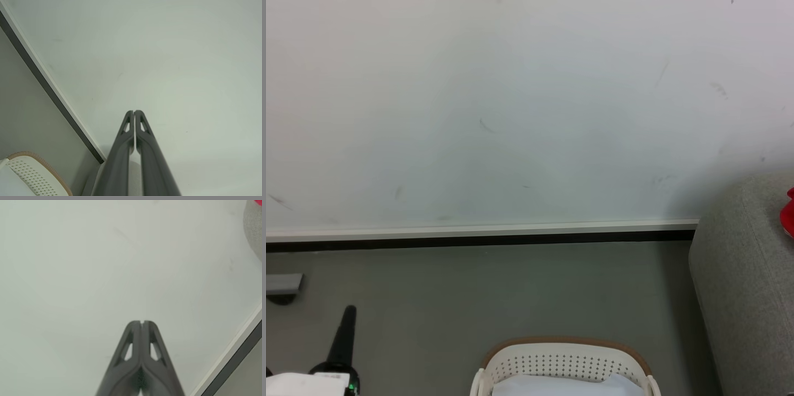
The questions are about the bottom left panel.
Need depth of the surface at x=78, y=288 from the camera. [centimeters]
60.7 centimeters.
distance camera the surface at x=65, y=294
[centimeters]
61.2 centimeters.
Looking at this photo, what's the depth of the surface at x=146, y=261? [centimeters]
58.4 centimeters.
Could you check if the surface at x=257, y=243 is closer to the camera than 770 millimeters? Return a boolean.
True
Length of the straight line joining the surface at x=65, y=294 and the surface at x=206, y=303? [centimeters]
36.0 centimeters.
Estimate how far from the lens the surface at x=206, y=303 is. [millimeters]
639 millimeters.
